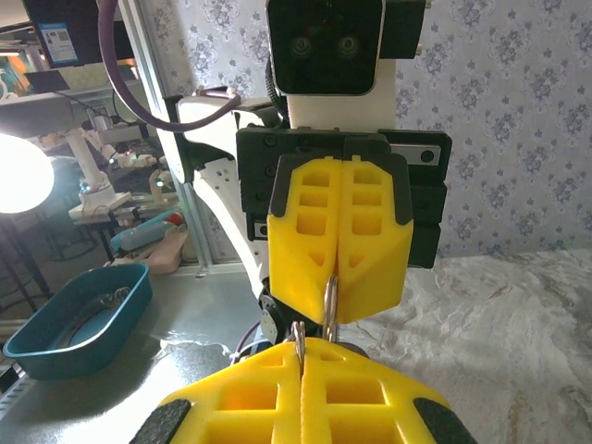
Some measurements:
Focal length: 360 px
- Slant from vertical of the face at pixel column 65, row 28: 5°
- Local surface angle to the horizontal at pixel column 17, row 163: 64°
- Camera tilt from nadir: 65°
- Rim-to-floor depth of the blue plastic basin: 6.4 centimeters
